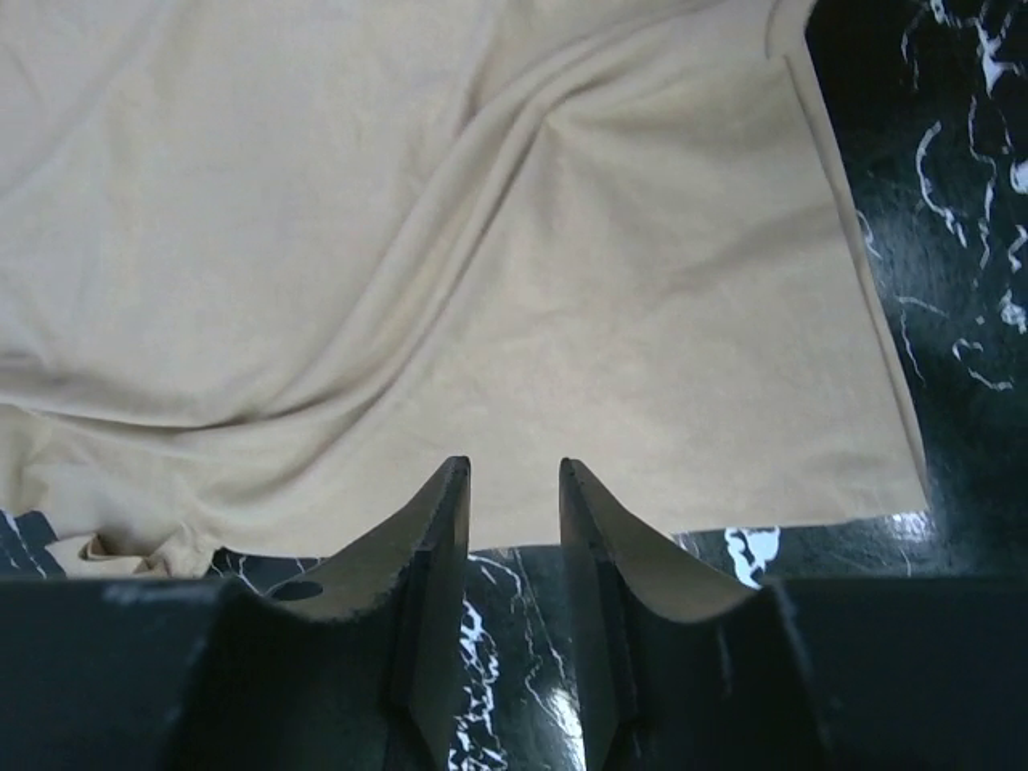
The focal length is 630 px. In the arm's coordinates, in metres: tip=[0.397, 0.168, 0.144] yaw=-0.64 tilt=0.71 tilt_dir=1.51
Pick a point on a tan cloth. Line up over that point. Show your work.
Tan cloth: at (330, 248)
Spot straight below the gripper: (649, 356)
Error right in the picture ≈ -0.160 m
Error up in the picture ≈ 0.041 m
Picture right, in the arm's axes = (cos(yaw), sin(yaw)) = (cos(-0.64), sin(-0.64)) = (0.802, -0.597)
Picture up, in the arm's axes = (-sin(yaw), cos(yaw)) = (0.597, 0.802)
Move = error right * picture right + error up * picture up = -0.160 * (0.802, -0.597) + 0.041 * (0.597, 0.802) = (-0.104, 0.128) m
New position = tip + move = (0.397, 0.168) + (-0.104, 0.128) = (0.293, 0.296) m
Distance to move = sqrt((-0.104)^2 + 0.128^2) = 0.165 m
Lined up before moving (within 0.02 m)? 0.165 >= 0.02, so no
